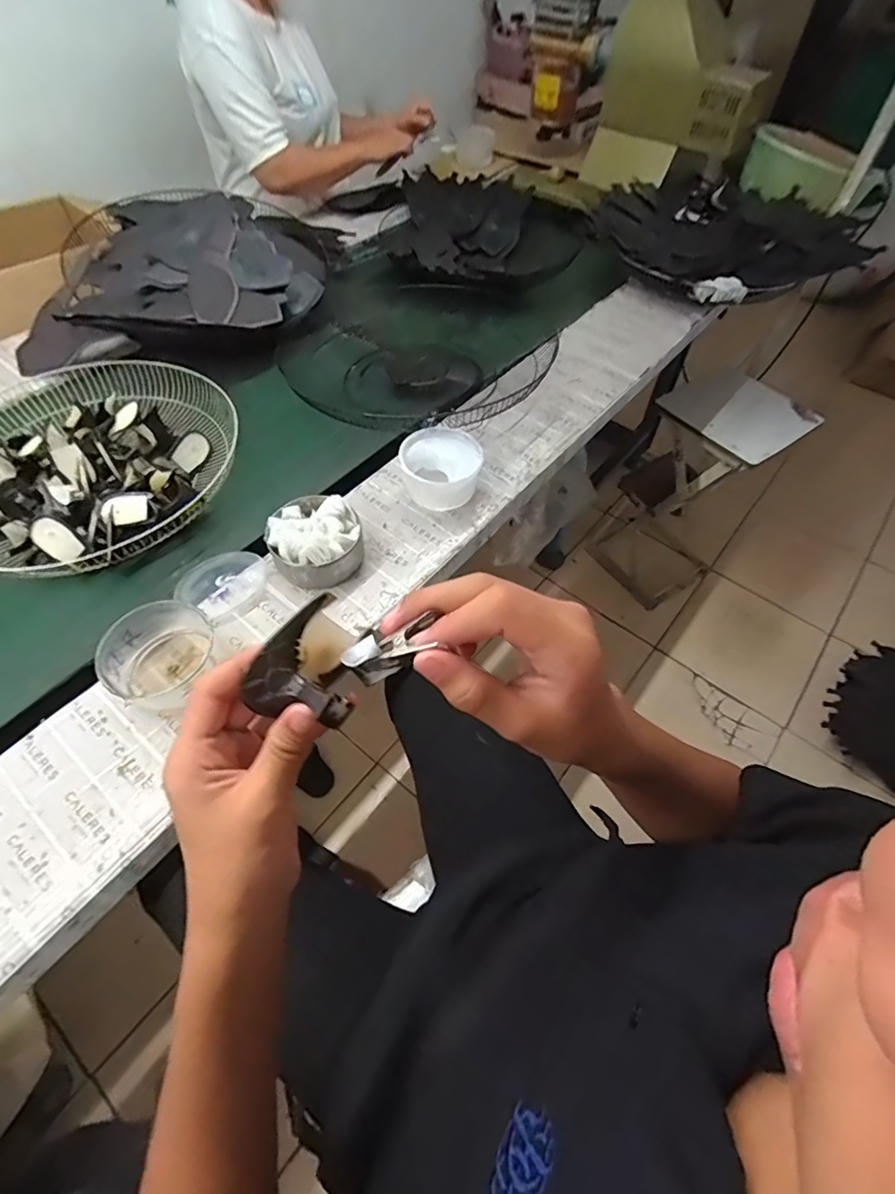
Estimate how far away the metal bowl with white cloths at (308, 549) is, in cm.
68.9
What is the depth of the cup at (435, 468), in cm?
76.8
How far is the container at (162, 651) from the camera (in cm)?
59.2
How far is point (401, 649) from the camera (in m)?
0.240
